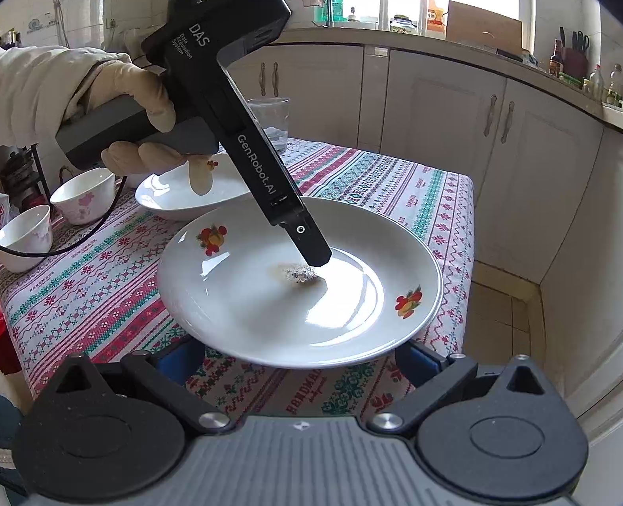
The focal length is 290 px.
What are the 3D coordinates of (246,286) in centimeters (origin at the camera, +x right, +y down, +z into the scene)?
(-4.0, 2.0, 17.6)

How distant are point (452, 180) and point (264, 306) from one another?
1.329 feet

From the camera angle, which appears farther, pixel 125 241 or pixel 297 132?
pixel 297 132

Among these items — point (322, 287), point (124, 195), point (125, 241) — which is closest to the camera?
point (322, 287)

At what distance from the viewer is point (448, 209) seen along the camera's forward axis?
0.35 meters

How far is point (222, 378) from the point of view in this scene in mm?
171

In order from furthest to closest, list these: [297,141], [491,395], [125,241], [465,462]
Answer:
[297,141] > [125,241] > [491,395] > [465,462]

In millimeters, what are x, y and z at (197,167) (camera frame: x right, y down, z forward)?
(-76, -59, 184)

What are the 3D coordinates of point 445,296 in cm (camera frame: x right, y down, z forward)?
(11.4, 3.6, 23.0)

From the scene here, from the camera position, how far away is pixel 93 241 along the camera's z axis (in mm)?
296

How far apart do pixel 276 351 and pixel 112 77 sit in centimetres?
19.6

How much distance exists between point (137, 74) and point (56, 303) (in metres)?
0.23

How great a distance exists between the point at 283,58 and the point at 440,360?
3.763 ft

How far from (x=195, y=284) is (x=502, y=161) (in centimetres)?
98.3

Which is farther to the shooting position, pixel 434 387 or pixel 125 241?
pixel 125 241

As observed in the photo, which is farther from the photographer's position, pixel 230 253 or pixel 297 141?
pixel 297 141

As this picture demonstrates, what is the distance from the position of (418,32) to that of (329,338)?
4.636ft

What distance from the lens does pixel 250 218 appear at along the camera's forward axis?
0.21 metres

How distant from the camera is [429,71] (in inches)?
29.35

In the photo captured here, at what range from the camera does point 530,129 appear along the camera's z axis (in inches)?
26.45

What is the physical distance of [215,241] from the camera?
0.19m

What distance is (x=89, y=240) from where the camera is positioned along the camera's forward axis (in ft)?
0.98

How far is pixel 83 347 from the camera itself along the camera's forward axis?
0.17m
